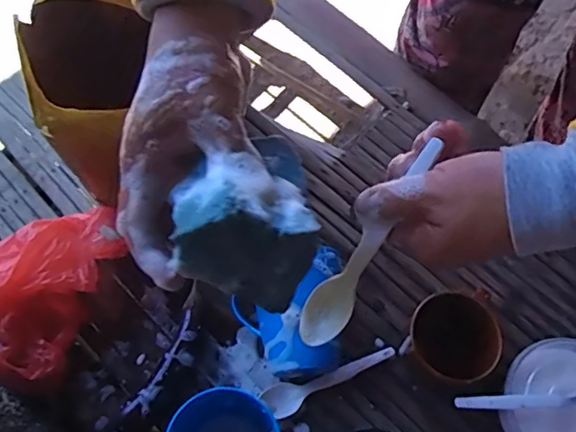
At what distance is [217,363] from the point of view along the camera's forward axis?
55.0 centimetres

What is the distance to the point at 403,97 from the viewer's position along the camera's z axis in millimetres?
688

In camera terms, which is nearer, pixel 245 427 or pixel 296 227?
pixel 296 227

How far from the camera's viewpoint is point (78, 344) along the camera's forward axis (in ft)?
1.800

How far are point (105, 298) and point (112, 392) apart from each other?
0.310ft

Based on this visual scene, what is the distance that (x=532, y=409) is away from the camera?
48.1 cm

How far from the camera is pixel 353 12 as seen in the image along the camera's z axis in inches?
53.51

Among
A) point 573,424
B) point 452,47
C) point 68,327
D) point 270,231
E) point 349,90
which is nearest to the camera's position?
point 270,231

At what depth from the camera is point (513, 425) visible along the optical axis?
485mm

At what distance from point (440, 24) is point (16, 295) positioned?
0.496 meters

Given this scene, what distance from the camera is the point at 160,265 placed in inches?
11.08

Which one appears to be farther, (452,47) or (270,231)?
(452,47)

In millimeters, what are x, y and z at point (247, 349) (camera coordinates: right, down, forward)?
(-41, 134, 553)

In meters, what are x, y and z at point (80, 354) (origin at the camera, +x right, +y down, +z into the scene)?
(-0.207, 0.138, 0.548)

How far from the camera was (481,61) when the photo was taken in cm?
63.2

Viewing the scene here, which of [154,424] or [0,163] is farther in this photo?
[0,163]

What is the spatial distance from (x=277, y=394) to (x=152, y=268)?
294 mm

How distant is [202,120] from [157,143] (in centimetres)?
2.7

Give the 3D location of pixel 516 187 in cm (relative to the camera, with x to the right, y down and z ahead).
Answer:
(10.9, -1.4, 26.5)

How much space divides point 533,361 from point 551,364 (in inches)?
0.64

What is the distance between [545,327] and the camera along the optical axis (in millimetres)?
571

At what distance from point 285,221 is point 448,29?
15.83 inches

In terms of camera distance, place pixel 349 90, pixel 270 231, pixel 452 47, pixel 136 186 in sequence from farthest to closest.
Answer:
pixel 349 90 > pixel 452 47 > pixel 136 186 > pixel 270 231
